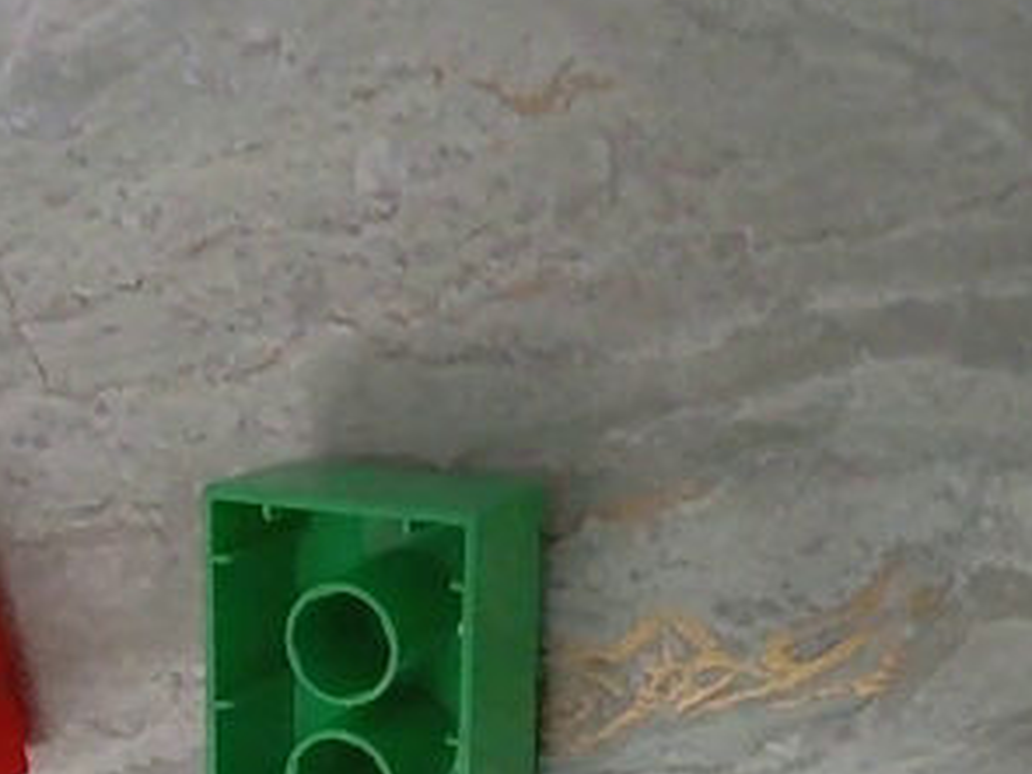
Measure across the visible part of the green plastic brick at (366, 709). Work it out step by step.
Real size ≈ 3.5 cm
Edge pixels: (210, 706), (535, 714)
Apparent size = √((535 − 210)² + (714 − 706)²) = 325 px
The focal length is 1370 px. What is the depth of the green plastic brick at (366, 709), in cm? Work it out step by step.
Distance from the camera = focal length × real size / apparent size = 1370 × 3.5 / 325 = 14.8 cm
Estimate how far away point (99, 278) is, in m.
0.174
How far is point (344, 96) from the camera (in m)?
0.160
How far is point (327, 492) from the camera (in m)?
0.142
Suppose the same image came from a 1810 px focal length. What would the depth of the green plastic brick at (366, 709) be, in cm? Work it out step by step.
Distance from the camera = focal length × real size / apparent size = 1810 × 3.5 / 325 = 19.5 cm
